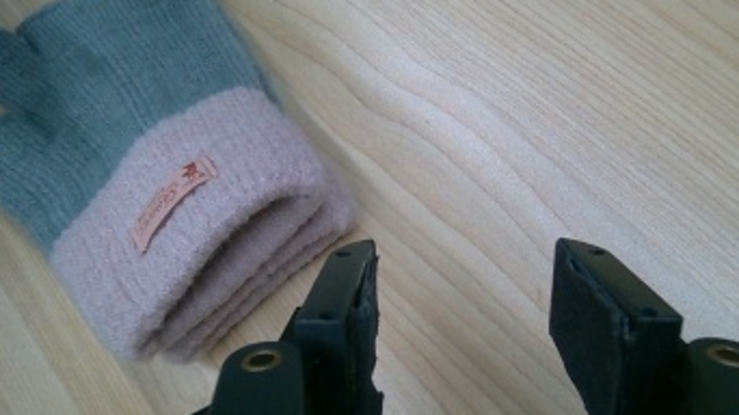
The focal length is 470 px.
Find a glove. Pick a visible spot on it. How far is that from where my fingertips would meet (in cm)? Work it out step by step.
Where the fingertips would meet: pixel (462, 271), depth ≈ 11.2 cm
Glove: pixel (143, 158), depth ≈ 14.1 cm
Ahead = object depth - fingertip depth = 14.1 - 11.2 = 2.9 cm
Right of the fingertips ≈ -9.4 cm
Down from the fingertips ≈ -3.2 cm
Total distance = √(ahead² + right² + down²) = √(2.9² + (-9.4)² + (-3.2)²) = 10.3 cm
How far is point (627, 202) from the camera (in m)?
0.161
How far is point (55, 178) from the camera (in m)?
0.169
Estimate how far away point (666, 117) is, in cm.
16.9
